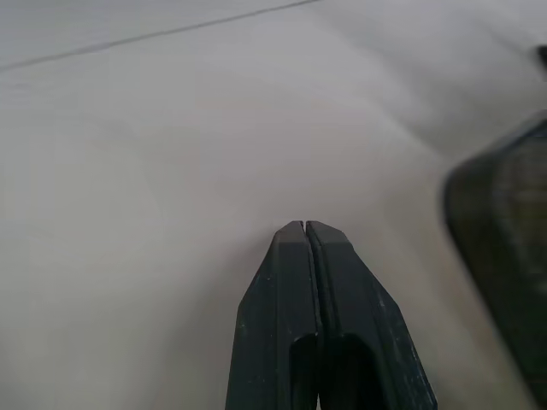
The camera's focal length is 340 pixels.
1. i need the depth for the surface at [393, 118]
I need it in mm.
147 millimeters
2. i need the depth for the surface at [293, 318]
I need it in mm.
60 millimeters
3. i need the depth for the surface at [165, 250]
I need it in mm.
96 millimeters
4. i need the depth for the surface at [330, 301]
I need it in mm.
63 millimeters
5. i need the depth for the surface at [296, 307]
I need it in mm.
62 millimeters
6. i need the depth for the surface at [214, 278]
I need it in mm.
93 millimeters
